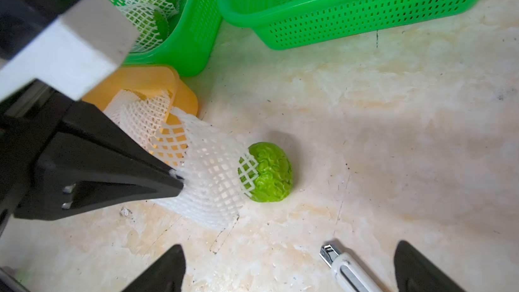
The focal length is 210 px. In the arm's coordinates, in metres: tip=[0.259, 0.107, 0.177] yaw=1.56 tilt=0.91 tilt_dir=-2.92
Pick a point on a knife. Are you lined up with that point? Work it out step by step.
Knife: at (357, 276)
Where the gripper would land, going straight down: (327, 247)
Error right in the image: about 0.030 m
Error up in the image: about -0.024 m
Image right, in the arm's axes = (cos(yaw), sin(yaw)) = (cos(1.56), sin(1.56)) = (0.011, 1.000)
Image up, in the arm's axes = (-sin(yaw), cos(yaw)) = (-1.000, 0.011)
Move = error right * image right + error up * image up = 0.030 * (0.011, 1.000) + (-0.024) * (-1.000, 0.011) = (0.024, 0.030) m
Target = tip + move = (0.259, 0.107) + (0.024, 0.030) = (0.283, 0.137) m
Distance to move = sqrt(0.024^2 + 0.030^2) = 0.038 m
Lined up (within 0.02 m)? 0.038 >= 0.02, so no
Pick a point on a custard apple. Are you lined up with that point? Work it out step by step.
Custard apple: at (272, 174)
Where the gripper would land, going straight down: (327, 247)
Error right in the image: about -0.049 m
Error up in the image: about 0.067 m
Image right, in the arm's axes = (cos(yaw), sin(yaw)) = (cos(1.56), sin(1.56)) = (0.011, 1.000)
Image up, in the arm's axes = (-sin(yaw), cos(yaw)) = (-1.000, 0.011)
Move = error right * image right + error up * image up = -0.049 * (0.011, 1.000) + 0.067 * (-1.000, 0.011) = (-0.068, -0.048) m
Target = tip + move = (0.259, 0.107) + (-0.068, -0.048) = (0.191, 0.059) m
Distance to move = sqrt((-0.068)^2 + (-0.048)^2) = 0.083 m
Lined up (within 0.02 m)? 0.083 >= 0.02, so no
